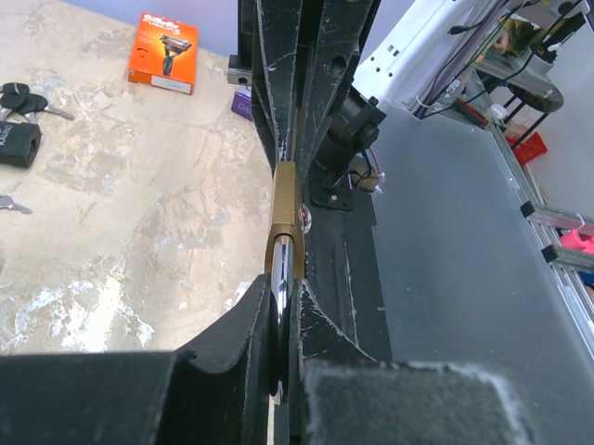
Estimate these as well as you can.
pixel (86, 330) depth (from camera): 34.8cm
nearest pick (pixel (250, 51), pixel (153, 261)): pixel (250, 51)
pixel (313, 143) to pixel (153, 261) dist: 29.5cm
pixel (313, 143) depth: 19.3cm
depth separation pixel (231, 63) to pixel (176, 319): 15.8cm
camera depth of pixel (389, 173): 67.1cm
